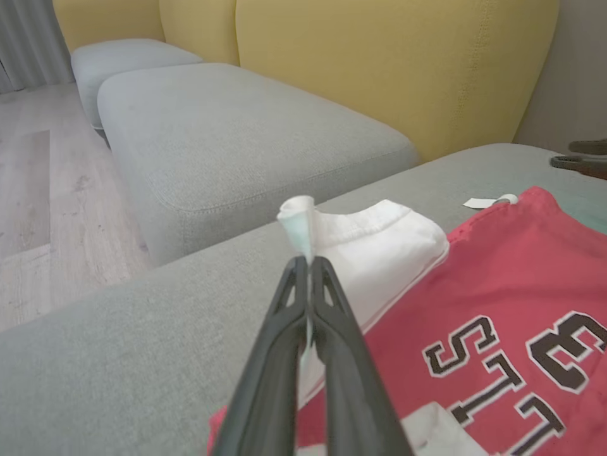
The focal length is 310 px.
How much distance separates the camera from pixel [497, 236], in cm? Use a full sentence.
Pixel [497, 236] appears at a camera distance of 30.0 cm.
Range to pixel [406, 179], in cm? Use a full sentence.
The z-distance from the camera to pixel [406, 179] is 45.9 cm.
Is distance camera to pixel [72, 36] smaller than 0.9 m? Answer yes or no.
no
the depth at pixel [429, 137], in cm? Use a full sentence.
Along the camera's viewing axis, pixel [429, 137] is 70.0 cm out.
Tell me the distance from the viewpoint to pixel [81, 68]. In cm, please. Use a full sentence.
The camera sees pixel [81, 68] at a depth of 143.3 cm.
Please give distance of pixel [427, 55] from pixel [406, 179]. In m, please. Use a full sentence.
The direct distance between pixel [427, 55] and pixel [406, 179] works out to 0.359 m.
